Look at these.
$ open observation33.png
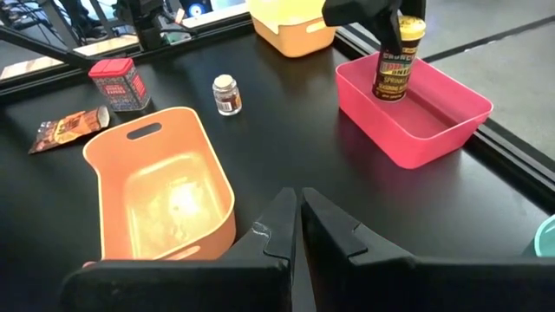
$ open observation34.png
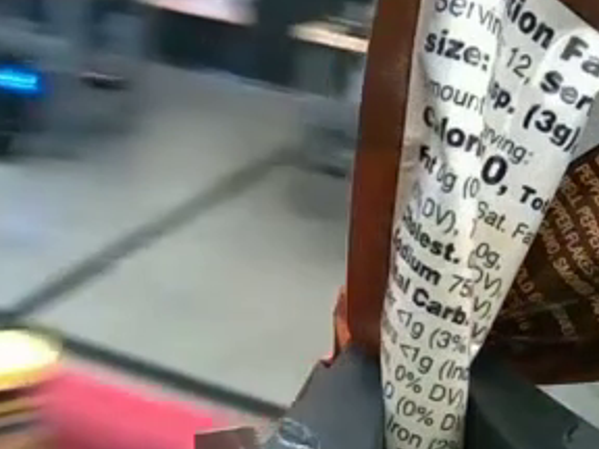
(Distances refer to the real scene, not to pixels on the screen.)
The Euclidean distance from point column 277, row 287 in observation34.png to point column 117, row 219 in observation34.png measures 827 mm.
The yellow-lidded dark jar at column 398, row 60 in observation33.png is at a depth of 364 mm.
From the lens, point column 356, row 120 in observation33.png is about 424 mm away.
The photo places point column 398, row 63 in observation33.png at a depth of 367 mm.
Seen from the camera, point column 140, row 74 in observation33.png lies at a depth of 601 mm.
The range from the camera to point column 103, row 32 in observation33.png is 2767 mm.
